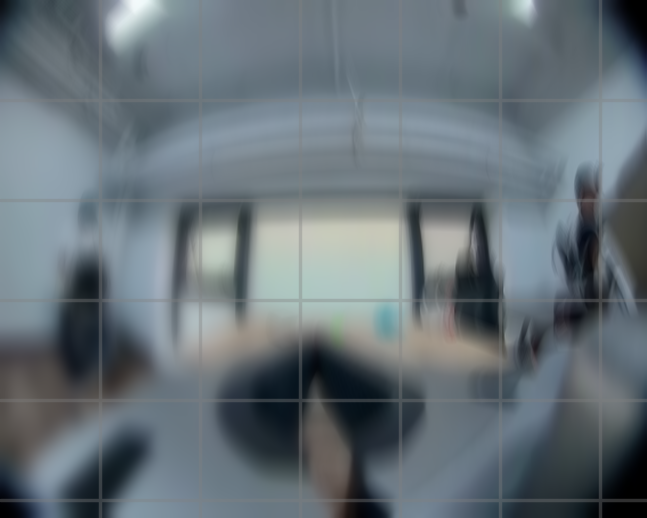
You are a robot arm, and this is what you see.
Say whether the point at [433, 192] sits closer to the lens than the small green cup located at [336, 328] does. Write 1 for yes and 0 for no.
0
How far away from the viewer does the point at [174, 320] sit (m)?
1.49
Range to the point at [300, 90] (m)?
1.33
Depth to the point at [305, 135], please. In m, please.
0.99
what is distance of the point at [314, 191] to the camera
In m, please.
1.36
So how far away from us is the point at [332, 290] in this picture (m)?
1.54
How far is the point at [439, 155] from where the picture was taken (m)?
1.14
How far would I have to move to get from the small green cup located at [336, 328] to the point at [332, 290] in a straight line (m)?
0.70
